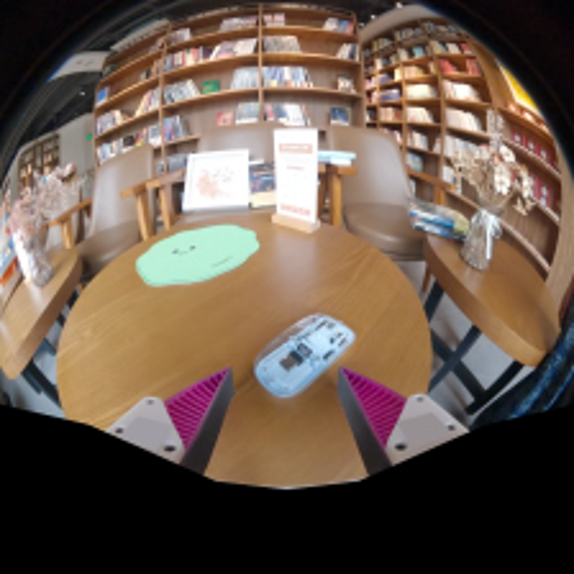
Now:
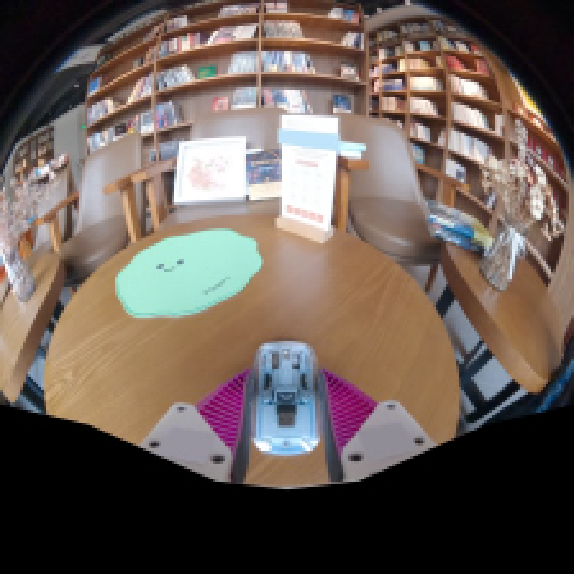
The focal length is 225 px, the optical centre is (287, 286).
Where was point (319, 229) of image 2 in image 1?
[306, 221]
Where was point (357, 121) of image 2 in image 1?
[351, 132]
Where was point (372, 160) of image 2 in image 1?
[364, 167]
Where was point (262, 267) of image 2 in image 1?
[259, 249]
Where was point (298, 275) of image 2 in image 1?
[288, 254]
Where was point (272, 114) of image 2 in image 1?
[272, 127]
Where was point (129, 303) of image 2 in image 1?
[148, 276]
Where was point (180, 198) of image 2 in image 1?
[189, 205]
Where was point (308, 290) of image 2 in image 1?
[295, 264]
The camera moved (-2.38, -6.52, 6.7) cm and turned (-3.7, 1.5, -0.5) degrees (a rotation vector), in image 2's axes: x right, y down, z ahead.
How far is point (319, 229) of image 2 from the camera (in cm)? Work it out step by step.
In image 1: (306, 221)
Lens distortion: small
Without the rotation = (306, 221) rotated by (3.7, -1.5, 0.5) degrees = (301, 205)
Parallax in y = 205 - 229 = -24 px
Pixels from centre = 205 - 286 = -81 px
Depth = (focal length * move down - pixels from centre * move ahead) / parallax = (225 * (-6.52) - (-81) * 6.7) / (-24) = (-1467 - (-542.7)) / (-24) = -924.3 / (-24) = 38.5 cm
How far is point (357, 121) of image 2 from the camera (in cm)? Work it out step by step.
In image 1: (351, 132)
Lens distortion: too large to triangulate
Estimated depth: about 80.4 cm
